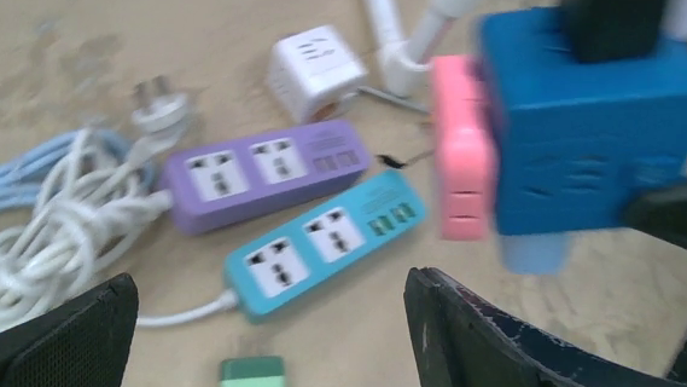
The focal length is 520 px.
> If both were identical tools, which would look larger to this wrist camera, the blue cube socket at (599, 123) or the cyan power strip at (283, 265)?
The blue cube socket.
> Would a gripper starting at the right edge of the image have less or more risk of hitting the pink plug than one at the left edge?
More.
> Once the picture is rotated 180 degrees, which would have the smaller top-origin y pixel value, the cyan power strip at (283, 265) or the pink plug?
The cyan power strip.
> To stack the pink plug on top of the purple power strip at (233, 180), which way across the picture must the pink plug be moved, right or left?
Left.
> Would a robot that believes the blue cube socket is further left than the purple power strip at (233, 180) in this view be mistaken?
Yes.
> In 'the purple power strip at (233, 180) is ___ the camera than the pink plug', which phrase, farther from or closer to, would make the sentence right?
Farther from.
